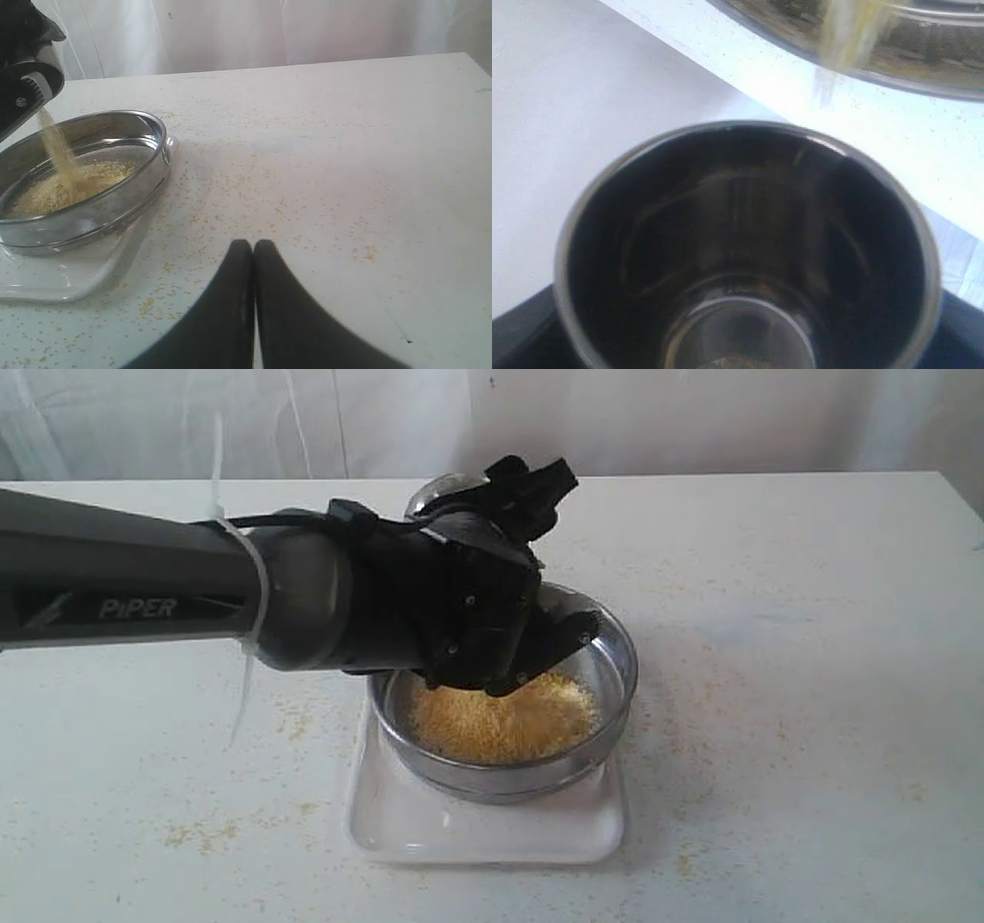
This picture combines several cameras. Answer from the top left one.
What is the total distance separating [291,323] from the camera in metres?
0.072

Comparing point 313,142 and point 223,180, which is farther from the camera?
point 313,142

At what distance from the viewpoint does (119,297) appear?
1.030 ft

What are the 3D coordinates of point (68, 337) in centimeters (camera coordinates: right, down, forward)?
(-13.3, 12.8, 28.9)

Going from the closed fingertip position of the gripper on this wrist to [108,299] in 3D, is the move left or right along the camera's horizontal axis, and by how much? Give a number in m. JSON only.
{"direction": "left", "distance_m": 0.114}

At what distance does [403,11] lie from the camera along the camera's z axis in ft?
2.179

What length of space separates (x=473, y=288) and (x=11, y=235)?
0.379 metres

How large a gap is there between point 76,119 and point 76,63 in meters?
0.390

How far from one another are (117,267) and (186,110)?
0.315m

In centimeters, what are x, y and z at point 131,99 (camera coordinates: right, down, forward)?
(-19.9, -12.2, 66.9)

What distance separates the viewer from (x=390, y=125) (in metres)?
0.486

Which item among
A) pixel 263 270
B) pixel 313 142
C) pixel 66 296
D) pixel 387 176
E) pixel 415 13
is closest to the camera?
pixel 263 270

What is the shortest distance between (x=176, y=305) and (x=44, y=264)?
143mm

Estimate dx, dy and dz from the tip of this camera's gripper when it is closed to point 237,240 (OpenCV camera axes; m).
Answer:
(-0.008, 0.031, 0.223)

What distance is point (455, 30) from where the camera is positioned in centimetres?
66.9

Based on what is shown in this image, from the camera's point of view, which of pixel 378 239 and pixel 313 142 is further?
pixel 313 142

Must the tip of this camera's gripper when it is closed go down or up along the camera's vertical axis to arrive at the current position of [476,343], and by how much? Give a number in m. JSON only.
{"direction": "down", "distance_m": 0.079}

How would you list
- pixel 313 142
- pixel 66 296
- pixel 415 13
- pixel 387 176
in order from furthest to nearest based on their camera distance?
1. pixel 415 13
2. pixel 313 142
3. pixel 387 176
4. pixel 66 296

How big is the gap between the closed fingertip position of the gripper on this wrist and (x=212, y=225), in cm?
25.4

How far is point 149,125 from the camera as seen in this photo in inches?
18.55

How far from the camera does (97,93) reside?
0.717 m

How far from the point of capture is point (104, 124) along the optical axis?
0.503m

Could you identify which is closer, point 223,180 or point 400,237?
point 400,237

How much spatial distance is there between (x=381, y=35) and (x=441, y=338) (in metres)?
0.577

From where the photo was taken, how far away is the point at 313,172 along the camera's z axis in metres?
0.423

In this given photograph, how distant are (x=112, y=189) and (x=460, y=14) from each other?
64.3 cm

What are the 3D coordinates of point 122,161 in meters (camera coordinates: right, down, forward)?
(-0.154, -0.009, 0.478)
